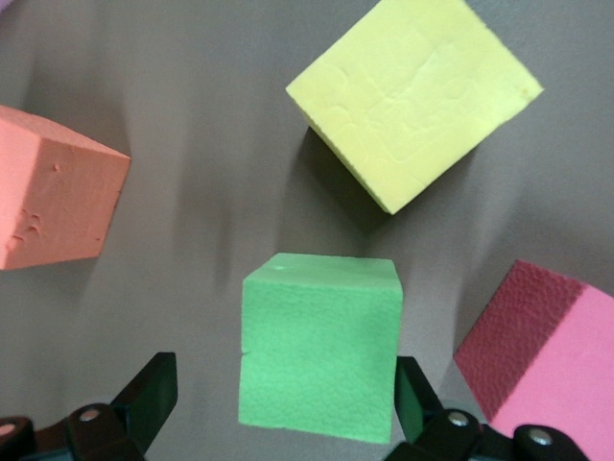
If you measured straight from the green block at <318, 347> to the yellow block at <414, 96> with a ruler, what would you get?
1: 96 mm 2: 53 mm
1
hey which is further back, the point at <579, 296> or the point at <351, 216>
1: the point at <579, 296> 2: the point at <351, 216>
2
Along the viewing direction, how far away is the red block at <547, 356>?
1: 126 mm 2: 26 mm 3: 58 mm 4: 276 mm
1
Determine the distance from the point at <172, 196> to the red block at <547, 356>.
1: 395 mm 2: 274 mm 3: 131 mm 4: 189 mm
4
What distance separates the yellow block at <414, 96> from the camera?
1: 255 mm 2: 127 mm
2
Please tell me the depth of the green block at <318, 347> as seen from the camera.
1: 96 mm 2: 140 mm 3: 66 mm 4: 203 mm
2
